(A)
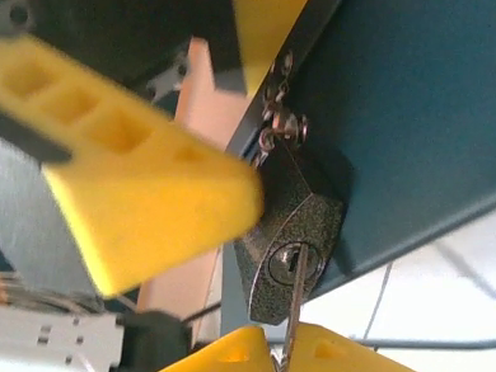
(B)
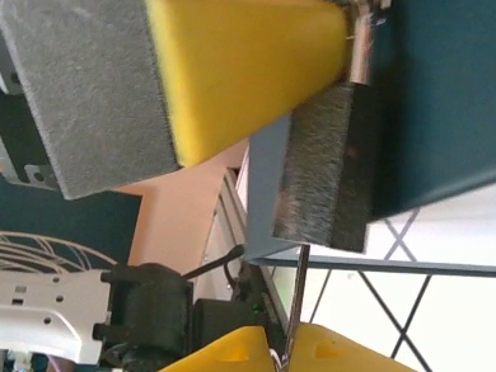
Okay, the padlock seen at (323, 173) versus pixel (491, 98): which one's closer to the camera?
pixel (491, 98)
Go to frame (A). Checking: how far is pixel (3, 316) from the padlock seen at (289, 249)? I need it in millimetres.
410 millimetres
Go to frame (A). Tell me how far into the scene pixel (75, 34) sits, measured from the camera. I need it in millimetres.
150 millimetres
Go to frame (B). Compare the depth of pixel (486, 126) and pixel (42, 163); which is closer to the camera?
pixel (486, 126)
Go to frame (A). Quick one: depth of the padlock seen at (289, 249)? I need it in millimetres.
98 millimetres
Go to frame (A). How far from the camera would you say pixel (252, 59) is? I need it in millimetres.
184 millimetres
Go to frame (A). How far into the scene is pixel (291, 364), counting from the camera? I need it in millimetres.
75 millimetres
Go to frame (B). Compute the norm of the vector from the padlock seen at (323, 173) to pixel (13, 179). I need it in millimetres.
78 millimetres
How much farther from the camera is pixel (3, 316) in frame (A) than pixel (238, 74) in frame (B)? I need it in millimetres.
343 millimetres
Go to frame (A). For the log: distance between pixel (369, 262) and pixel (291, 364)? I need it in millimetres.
27 millimetres
